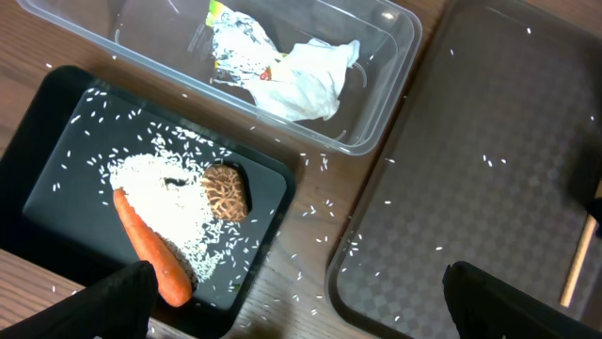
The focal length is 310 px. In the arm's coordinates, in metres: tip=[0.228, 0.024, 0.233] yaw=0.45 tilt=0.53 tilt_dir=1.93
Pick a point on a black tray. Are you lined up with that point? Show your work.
Black tray: at (61, 230)
Spot straight below the gripper: (290, 215)
Error right in the image: about -0.250 m
Error up in the image: about -0.018 m
Image right, in the arm's axes = (cos(yaw), sin(yaw)) = (cos(0.45), sin(0.45)) = (0.900, 0.435)
Image up, in the arm's axes = (-sin(yaw), cos(yaw)) = (-0.435, 0.900)
Move = error right * image right + error up * image up = -0.250 * (0.900, 0.435) + (-0.018) * (-0.435, 0.900) = (-0.217, -0.125) m
Goal = tip + move = (0.228, 0.024) + (-0.217, -0.125) = (0.011, -0.101) m
Length of the move = sqrt((-0.217)^2 + (-0.125)^2) = 0.250 m
Lined up (within 0.02 m)? 0.250 >= 0.02, so no
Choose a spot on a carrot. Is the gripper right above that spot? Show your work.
Carrot: at (153, 252)
Spot straight below the gripper: (290, 215)
Error right in the image: about -0.139 m
Error up in the image: about -0.037 m
Image right, in the arm's axes = (cos(yaw), sin(yaw)) = (cos(0.45), sin(0.45)) = (0.900, 0.435)
Image up, in the arm's axes = (-sin(yaw), cos(yaw)) = (-0.435, 0.900)
Move = error right * image right + error up * image up = -0.139 * (0.900, 0.435) + (-0.037) * (-0.435, 0.900) = (-0.109, -0.094) m
Goal = tip + move = (0.228, 0.024) + (-0.109, -0.094) = (0.119, -0.070) m
Length of the move = sqrt((-0.109)^2 + (-0.094)^2) = 0.144 m
Lined up (within 0.02 m)? 0.144 >= 0.02, so no
